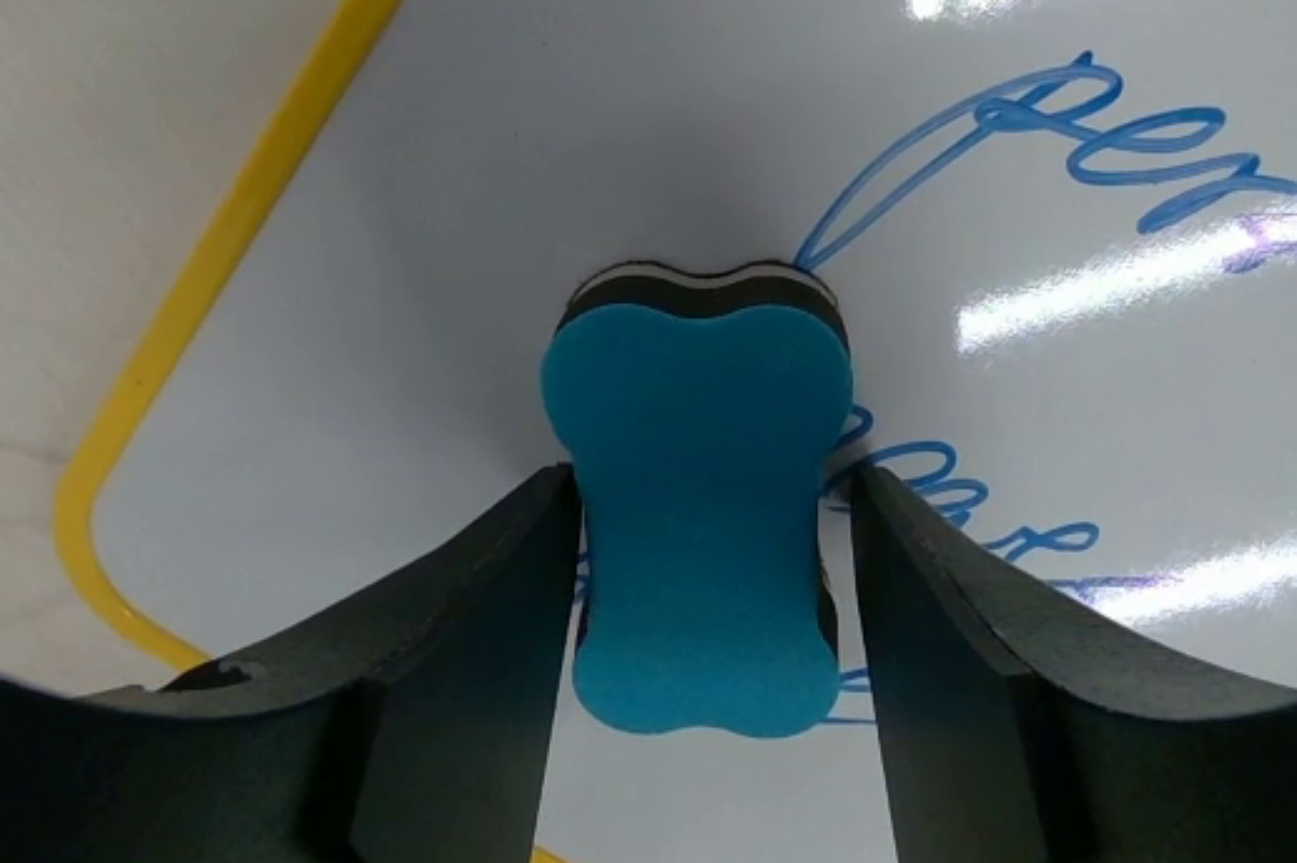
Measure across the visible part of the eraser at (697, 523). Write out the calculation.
Physical size: about 6.8 cm
Edge pixels: (697, 274), (697, 728)
Size in pixels = 728 - 274 = 454 px
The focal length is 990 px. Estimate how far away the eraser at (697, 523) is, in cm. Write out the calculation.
Depth = focal length * physical size / size in pixels = 990 * 6.8 / 454 = 14.8 cm
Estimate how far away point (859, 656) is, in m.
0.173
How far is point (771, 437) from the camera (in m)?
0.135
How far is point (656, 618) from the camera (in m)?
0.145
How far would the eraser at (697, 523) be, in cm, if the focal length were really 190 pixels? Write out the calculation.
Depth = focal length * physical size / size in pixels = 190 * 6.8 / 454 = 2.8 cm
